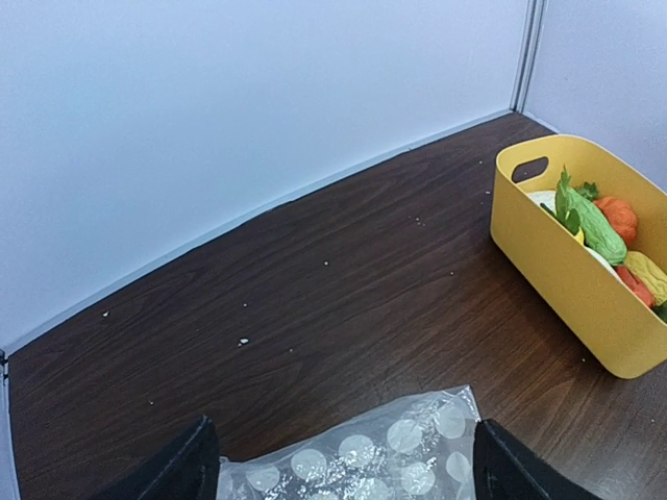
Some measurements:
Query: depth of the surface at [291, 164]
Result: About 51.1 centimetres.
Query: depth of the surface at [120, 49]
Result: About 28.0 centimetres.
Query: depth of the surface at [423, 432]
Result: About 26.0 centimetres.
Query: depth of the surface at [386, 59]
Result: About 48.1 centimetres.
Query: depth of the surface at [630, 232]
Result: About 37.7 centimetres.
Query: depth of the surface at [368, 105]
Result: About 52.0 centimetres.
